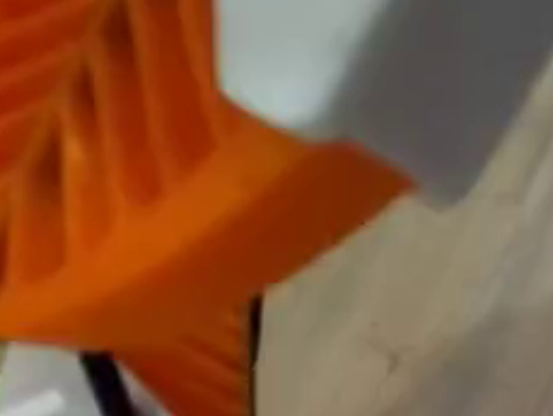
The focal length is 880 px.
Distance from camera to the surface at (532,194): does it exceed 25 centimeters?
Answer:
Yes
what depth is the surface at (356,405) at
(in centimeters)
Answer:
Close to 36.9 centimeters.
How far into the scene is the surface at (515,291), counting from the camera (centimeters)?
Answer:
Looks like 42.6 centimeters.
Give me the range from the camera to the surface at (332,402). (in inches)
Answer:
It's about 14.5 inches away.
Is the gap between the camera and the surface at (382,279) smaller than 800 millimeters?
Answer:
Yes
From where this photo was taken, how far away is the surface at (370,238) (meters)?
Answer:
Roughly 0.451 meters.
